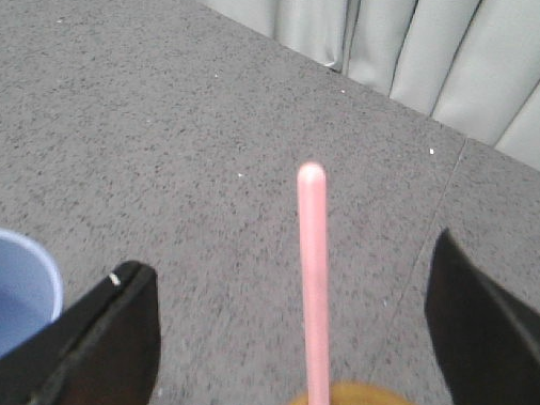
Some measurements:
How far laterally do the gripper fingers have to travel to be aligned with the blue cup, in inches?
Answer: left: 5.3
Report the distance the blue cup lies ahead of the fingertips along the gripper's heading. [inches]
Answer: 4.4
